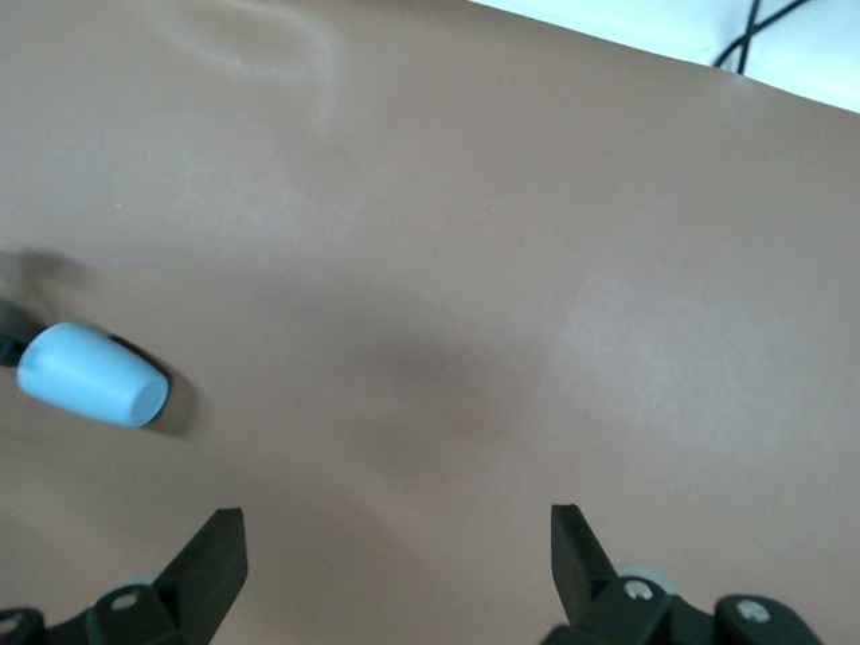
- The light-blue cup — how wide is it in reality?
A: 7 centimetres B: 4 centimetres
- A
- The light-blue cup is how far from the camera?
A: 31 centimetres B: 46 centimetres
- B
